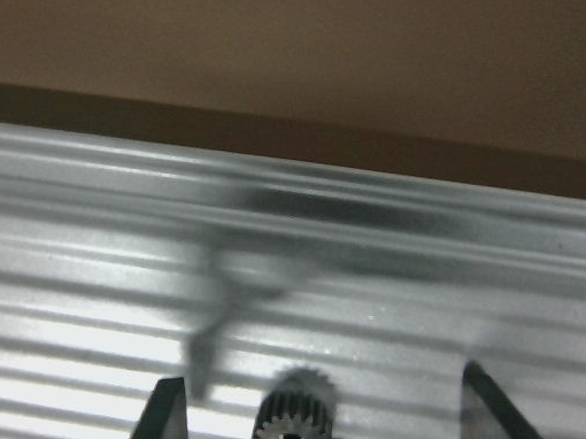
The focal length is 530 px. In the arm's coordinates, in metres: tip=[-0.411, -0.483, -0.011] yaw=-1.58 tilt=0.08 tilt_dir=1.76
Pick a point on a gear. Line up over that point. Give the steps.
Gear: pixel (292, 433)
Spot straight below the gripper: (319, 395)
Gap right in the picture ≈ -0.007 m
Gap up in the picture ≈ -0.002 m
Picture right, in the arm's axes = (cos(yaw), sin(yaw)) = (cos(-1.58), sin(-1.58)) = (-0.009, -1.000)
Picture up, in the arm's axes = (-sin(yaw), cos(yaw)) = (1.000, -0.009)
Move = gap right × picture right + gap up × picture up = -0.007 × (-0.009, -1.000) + (-0.002) × (1.000, -0.009) = (-0.002, 0.007) m
New position = tip + move = (-0.411, -0.483) + (-0.002, 0.007) = (-0.413, -0.476) m
Length of the move = √((-0.002)² + 0.007²) = 0.007 m
Lined up before moving (within 0.02 m)? 0.007 < 0.02, so yes
